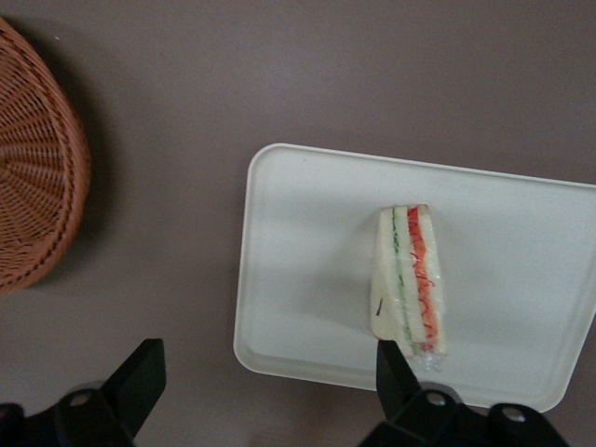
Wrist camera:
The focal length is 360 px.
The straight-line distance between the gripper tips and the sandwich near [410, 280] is 19 cm.
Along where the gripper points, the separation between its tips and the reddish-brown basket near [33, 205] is 24 cm.
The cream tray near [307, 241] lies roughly 23 cm from the fingertips.
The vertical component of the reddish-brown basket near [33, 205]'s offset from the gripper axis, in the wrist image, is 4 cm up.
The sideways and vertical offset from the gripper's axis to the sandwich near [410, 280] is 11 cm right and 2 cm down.
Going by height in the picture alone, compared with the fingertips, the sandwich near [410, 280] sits higher.
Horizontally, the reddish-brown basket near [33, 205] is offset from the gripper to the left.
